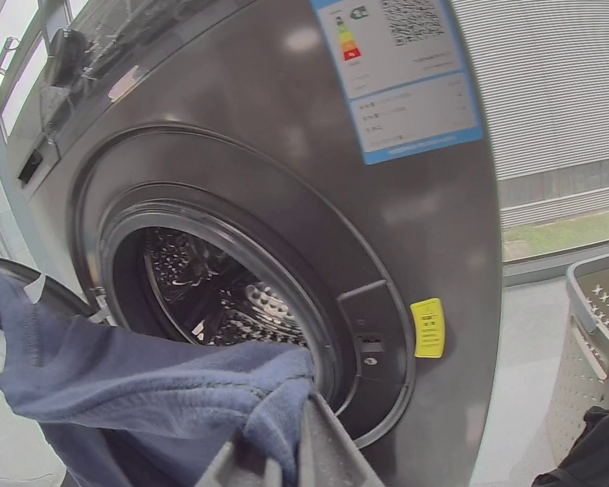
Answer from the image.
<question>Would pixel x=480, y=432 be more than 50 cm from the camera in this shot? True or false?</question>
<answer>false</answer>
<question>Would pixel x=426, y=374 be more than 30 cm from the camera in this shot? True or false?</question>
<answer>false</answer>
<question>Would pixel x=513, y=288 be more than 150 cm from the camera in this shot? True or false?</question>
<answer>false</answer>
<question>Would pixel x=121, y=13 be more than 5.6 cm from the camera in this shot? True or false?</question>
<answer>true</answer>
